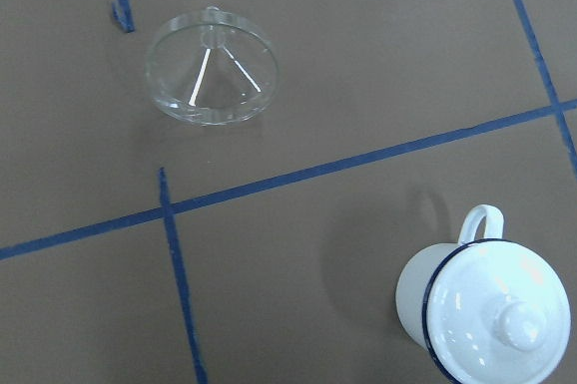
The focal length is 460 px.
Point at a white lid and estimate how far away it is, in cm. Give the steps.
Position in the image: (497, 309)
Edge pixels: (425, 311), (569, 311)
Span in the image = 569 - 425 = 144 px
Real span ≈ 10.6 cm
Depth = focal length × real span / span in the image = 460 × 10.6 / 144 = 33.9 cm
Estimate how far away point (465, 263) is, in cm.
33.4
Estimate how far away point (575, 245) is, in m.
0.457
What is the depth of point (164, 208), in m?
0.421
